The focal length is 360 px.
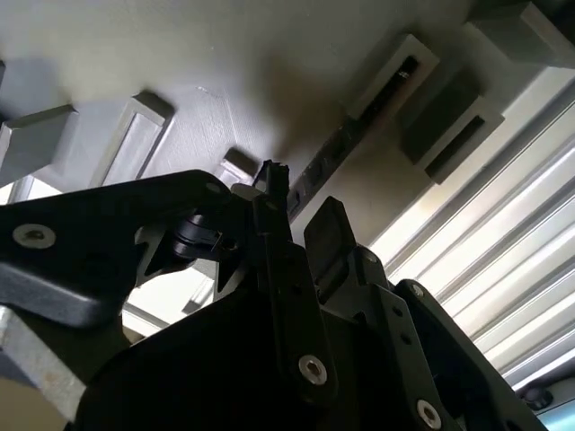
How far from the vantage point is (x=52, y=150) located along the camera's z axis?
17.1cm

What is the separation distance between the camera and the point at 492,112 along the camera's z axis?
136 millimetres

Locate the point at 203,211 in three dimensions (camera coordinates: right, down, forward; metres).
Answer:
(-0.023, -0.001, 0.098)

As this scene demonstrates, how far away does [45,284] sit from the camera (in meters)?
0.061

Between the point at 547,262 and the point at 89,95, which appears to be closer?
the point at 89,95

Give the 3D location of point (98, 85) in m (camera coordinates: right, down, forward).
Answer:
(-0.085, -0.059, 0.160)

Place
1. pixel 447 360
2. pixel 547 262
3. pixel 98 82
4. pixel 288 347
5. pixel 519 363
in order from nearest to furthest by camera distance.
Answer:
pixel 288 347
pixel 447 360
pixel 98 82
pixel 547 262
pixel 519 363

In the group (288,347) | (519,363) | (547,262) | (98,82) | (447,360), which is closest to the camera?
(288,347)

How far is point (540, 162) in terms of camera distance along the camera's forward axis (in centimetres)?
17.3

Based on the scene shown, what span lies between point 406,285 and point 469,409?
1.50 inches

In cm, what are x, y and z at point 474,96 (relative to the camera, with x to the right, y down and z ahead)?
(7.3, -4.6, 13.7)

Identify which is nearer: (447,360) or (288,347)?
(288,347)

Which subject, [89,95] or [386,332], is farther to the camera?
[89,95]

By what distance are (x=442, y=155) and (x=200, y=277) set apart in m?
0.150

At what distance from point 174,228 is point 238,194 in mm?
28

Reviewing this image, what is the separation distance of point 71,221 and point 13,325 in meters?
0.022

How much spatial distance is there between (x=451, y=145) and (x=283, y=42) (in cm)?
8.2

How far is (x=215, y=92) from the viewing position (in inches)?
6.25

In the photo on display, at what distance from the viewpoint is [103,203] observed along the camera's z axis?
0.082 metres

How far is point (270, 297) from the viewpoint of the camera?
7.7cm

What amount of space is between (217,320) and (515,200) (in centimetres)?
17.4

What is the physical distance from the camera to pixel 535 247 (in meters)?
0.195

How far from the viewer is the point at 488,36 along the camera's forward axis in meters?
0.142
